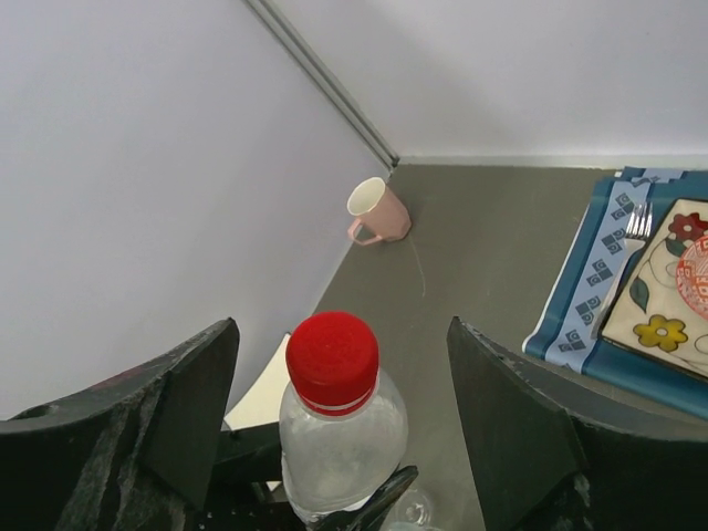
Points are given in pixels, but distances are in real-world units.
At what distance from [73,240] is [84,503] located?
2.299 feet

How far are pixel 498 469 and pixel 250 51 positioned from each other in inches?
32.34

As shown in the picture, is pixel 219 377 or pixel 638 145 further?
pixel 638 145

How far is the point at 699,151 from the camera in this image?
0.57m

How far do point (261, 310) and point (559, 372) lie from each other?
559 millimetres

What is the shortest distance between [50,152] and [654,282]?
0.81 meters

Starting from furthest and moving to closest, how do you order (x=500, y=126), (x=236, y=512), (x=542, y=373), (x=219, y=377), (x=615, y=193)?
1. (x=500, y=126)
2. (x=615, y=193)
3. (x=236, y=512)
4. (x=219, y=377)
5. (x=542, y=373)

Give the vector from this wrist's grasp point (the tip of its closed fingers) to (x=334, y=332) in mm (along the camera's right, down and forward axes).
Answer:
(-3, 1, 0)

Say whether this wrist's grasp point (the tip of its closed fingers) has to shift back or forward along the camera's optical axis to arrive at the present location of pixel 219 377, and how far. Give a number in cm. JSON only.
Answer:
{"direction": "back", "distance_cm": 2.3}

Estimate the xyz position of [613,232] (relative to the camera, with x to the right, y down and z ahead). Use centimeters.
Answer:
(35.4, -5.0, 58.6)

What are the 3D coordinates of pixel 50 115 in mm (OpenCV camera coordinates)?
(-425, -215, 599)

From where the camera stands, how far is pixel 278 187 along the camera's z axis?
85.1 cm

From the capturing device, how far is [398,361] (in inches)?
27.51

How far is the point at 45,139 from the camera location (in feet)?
1.97

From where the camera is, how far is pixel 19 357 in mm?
628

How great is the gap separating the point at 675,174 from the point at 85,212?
842 millimetres

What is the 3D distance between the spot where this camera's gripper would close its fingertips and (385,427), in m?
0.07

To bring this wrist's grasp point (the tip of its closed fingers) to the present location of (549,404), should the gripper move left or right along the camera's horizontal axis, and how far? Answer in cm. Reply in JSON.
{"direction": "right", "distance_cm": 4.0}

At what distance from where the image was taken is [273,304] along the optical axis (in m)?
0.89

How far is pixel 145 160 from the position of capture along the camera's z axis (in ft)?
2.26

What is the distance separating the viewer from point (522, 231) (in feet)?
2.23

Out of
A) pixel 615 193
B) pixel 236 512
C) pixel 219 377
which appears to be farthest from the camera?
pixel 615 193

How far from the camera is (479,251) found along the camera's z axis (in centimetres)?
71.1

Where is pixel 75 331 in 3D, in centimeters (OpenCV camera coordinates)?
(-43.4, 9.7, 67.0)

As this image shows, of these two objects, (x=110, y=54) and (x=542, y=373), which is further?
(x=110, y=54)

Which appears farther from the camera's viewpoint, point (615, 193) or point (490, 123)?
point (490, 123)

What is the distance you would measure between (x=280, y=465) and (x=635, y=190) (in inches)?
23.35
